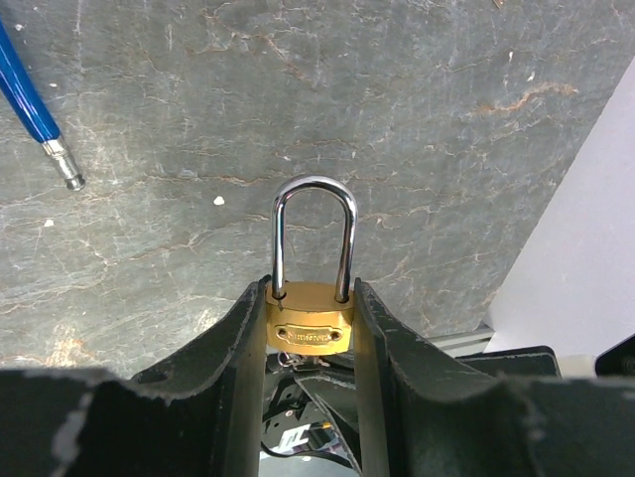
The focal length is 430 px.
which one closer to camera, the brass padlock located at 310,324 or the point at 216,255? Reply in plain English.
Closer: the brass padlock located at 310,324

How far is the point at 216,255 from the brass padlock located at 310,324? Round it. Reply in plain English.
I get 0.21 m.

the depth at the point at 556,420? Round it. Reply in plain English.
About 0.03 m.

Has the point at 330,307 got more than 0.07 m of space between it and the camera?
Yes.

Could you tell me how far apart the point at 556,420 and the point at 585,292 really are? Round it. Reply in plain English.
Estimated: 0.65 m.

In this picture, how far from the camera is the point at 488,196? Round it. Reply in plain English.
Roughly 0.47 m from the viewpoint.

